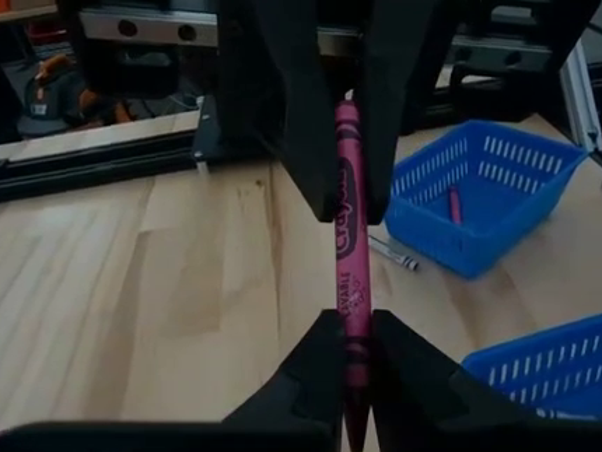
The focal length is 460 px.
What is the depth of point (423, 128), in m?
0.556
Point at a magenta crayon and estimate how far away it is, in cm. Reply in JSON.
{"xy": [350, 221], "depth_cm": 11.2}
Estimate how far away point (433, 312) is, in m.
0.336
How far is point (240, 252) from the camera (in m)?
0.420
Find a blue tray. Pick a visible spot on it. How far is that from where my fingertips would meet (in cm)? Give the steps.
Where the fingertips would meet: pixel (357, 335), depth ≈ 11.0 cm
Blue tray: pixel (510, 167), depth ≈ 42.3 cm
Forward = object depth - fingertip depth = 42.3 - 11.0 = 31.3 cm
Right of the fingertips ≈ 17.3 cm
Down from the fingertips ≈ -10.2 cm
Total distance = √(forward² + right² + down²) = √(31.3² + 17.3² + (-10.2)²) = 37.2 cm
